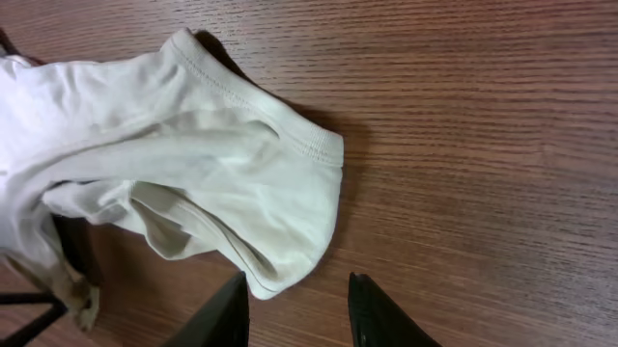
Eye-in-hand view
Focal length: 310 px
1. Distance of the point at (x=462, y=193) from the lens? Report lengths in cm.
14.1cm.
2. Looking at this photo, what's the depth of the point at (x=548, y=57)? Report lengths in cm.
11.5cm.
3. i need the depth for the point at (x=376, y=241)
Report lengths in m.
0.165m.
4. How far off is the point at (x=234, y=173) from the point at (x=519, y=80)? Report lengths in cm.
14.2cm.
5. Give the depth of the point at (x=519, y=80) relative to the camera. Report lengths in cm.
12.1cm.
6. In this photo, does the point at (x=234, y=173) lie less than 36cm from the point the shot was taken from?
Yes.
